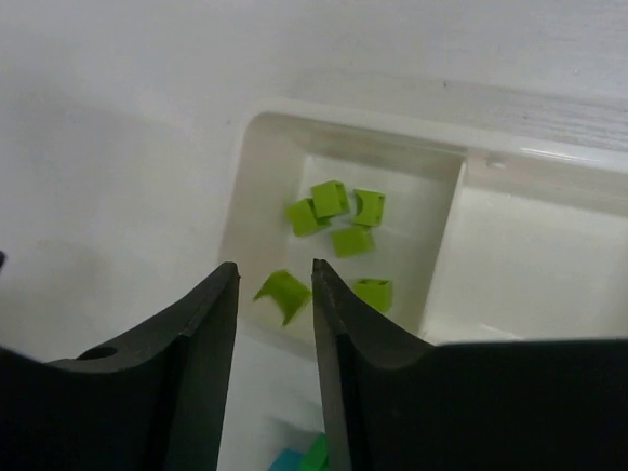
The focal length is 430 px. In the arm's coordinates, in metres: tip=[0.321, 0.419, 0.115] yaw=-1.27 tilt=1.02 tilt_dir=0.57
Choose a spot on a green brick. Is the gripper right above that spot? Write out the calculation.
Green brick: at (350, 241)
Spot straight below the gripper: (340, 263)
Offset right in the picture: about 0.009 m
Offset up in the picture: about 0.012 m
Picture right, in the arm's axes = (cos(yaw), sin(yaw)) = (cos(-1.27), sin(-1.27)) = (0.296, -0.955)
Picture up, in the arm's axes = (-sin(yaw), cos(yaw)) = (0.955, 0.296)
Move = offset right * picture right + offset up * picture up = 0.009 * (0.296, -0.955) + 0.012 * (0.955, 0.296) = (0.014, -0.005) m
Target = tip + move = (0.321, 0.419) + (0.014, -0.005) = (0.335, 0.414) m
Distance to move = sqrt(0.014^2 + (-0.005)^2) = 0.015 m
Lined up (within 0.02 m)? 0.015 < 0.02, so yes
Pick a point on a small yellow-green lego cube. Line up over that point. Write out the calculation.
Small yellow-green lego cube: at (329, 196)
Spot straight below the gripper: (340, 263)
Offset right in the picture: about 0.000 m
Offset up in the picture: about 0.034 m
Picture right, in the arm's axes = (cos(yaw), sin(yaw)) = (cos(-1.27), sin(-1.27)) = (0.296, -0.955)
Picture up, in the arm's axes = (-sin(yaw), cos(yaw)) = (0.955, 0.296)
Move = offset right * picture right + offset up * picture up = 0.000 * (0.296, -0.955) + 0.034 * (0.955, 0.296) = (0.032, 0.010) m
Target = tip + move = (0.321, 0.419) + (0.032, 0.010) = (0.353, 0.429) m
Distance to move = sqrt(0.032^2 + 0.010^2) = 0.034 m
Already lined up (within 0.02 m)? 0.034 >= 0.02, so no
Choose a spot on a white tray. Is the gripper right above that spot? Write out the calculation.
White tray: at (505, 236)
Spot straight below the gripper: (340, 263)
Offset right in the picture: about 0.077 m
Offset up in the picture: about 0.013 m
Picture right, in the arm's axes = (cos(yaw), sin(yaw)) = (cos(-1.27), sin(-1.27)) = (0.296, -0.955)
Picture up, in the arm's axes = (-sin(yaw), cos(yaw)) = (0.955, 0.296)
Move = offset right * picture right + offset up * picture up = 0.077 * (0.296, -0.955) + 0.013 * (0.955, 0.296) = (0.035, -0.070) m
Target = tip + move = (0.321, 0.419) + (0.035, -0.070) = (0.356, 0.349) m
Distance to move = sqrt(0.035^2 + (-0.070)^2) = 0.078 m
Lined up (within 0.02 m)? 0.078 >= 0.02, so no
